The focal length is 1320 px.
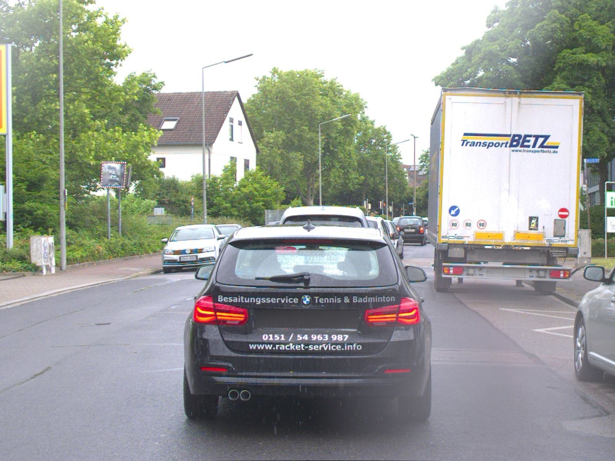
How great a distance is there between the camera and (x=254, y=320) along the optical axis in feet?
28.4

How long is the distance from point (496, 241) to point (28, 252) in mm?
16096

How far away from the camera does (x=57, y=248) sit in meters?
35.6

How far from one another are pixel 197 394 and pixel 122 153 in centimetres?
3919

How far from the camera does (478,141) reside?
23640mm

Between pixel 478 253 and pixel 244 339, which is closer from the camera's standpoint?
pixel 244 339

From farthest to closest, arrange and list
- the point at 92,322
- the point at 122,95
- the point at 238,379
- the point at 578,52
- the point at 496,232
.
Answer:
1. the point at 578,52
2. the point at 122,95
3. the point at 496,232
4. the point at 92,322
5. the point at 238,379

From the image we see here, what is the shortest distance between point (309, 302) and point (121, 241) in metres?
37.3

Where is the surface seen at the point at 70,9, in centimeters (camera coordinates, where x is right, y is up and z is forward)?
(-816, 759, 4544)

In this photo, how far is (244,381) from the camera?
8577 millimetres

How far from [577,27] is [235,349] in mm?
45869

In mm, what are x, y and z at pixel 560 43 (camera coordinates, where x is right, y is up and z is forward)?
(10062, 7383, 52254)

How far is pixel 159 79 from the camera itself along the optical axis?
56618 mm

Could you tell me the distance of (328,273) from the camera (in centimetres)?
927

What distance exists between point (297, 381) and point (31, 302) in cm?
1786

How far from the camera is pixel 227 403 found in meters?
8.71

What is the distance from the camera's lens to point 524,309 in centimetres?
2198

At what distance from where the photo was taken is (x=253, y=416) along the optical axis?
942 cm

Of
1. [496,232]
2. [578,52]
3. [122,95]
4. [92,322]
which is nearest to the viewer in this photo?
[92,322]

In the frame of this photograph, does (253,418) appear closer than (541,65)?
Yes

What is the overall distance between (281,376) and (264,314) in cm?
41

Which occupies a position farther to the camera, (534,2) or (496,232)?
(534,2)

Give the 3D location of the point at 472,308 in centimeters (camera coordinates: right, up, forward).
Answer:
(272, -129, 2174)
